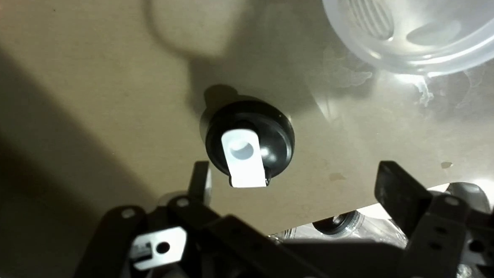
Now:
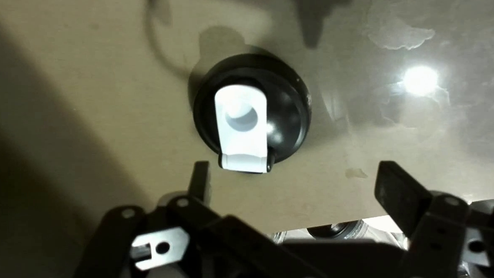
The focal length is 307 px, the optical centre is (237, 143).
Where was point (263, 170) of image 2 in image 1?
[264, 185]
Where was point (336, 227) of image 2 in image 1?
[337, 220]
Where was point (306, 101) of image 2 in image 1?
[288, 129]
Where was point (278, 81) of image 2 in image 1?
[265, 119]
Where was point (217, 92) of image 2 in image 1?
[222, 135]
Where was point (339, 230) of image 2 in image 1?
[340, 222]
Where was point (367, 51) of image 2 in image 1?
[327, 90]
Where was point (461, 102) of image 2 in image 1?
[402, 117]
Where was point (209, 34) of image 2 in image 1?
[211, 90]
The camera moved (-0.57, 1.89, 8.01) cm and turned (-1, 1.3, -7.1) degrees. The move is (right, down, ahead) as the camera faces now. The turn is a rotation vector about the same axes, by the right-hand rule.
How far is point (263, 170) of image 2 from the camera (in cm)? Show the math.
In image 1: (264, 185)
Lens distortion: small
Corrected for the turn = (264, 185) rotated by (1, -1.3, 7.1) degrees = (252, 182)
Parallax in y = 182 - 170 = 12 px
Pixels from centre = 182 - 143 = 39 px
Depth = (focal length * move down - pixels from centre * move ahead) / parallax = (307 * 1.89 - 39 * 8.01) / 12 = (580.23 - 312.39) / 12 = 267.84 / 12 = 22.3 cm
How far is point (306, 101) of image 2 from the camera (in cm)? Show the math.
In image 1: (288, 129)
Lens distortion: small
Corrected for the turn = (288, 129) rotated by (1, -1.3, 7.1) degrees = (283, 130)
Parallax in y = 130 - 101 = 29 px
Pixels from centre = 130 - 143 = -13 px
Depth = (focal length * move down - pixels from centre * move ahead) / parallax = (307 * 1.89 - (-13) * 8.01) / 29 = (580.23 - (-104.13)) / 29 = 684.36 / 29 = 23.6 cm
